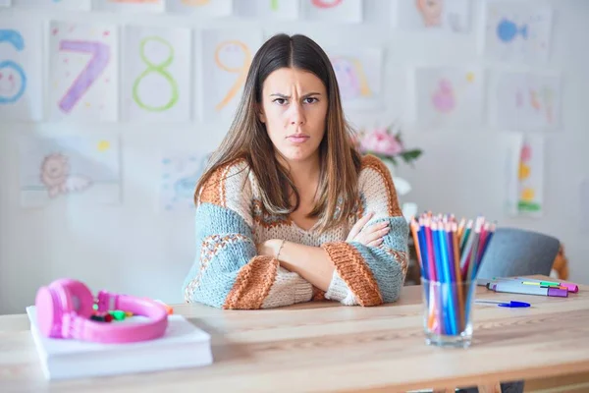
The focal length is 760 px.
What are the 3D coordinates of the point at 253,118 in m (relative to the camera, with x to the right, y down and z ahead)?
(-0.09, -0.18, 1.77)

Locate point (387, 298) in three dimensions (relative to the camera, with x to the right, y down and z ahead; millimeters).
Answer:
(184, 201, 1501)

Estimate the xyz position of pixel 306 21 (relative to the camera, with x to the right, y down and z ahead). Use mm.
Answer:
(52, -740, 3205)

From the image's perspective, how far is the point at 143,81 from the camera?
115 inches

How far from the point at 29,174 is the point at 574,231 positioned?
2.68 m

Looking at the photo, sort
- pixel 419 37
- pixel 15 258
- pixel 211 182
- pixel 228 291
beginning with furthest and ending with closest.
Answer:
pixel 419 37, pixel 15 258, pixel 211 182, pixel 228 291

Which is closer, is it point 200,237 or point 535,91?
point 200,237

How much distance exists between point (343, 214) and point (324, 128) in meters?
0.21

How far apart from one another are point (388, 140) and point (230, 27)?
0.79 m

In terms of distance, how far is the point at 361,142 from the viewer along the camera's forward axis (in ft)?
10.3

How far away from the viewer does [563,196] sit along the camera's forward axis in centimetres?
387

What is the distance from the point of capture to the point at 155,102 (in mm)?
2951

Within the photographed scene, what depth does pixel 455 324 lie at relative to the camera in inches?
42.4

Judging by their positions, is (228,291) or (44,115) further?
(44,115)

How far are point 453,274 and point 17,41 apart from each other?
7.18 feet

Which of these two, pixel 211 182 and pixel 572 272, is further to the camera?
pixel 572 272

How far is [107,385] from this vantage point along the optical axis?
88 cm

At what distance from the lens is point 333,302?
1.52 meters

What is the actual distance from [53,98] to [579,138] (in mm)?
2589

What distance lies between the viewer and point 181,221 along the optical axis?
304cm

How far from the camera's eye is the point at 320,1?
3.22 m

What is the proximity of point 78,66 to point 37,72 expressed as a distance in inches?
5.7

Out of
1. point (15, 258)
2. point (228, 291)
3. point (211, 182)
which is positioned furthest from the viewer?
point (15, 258)
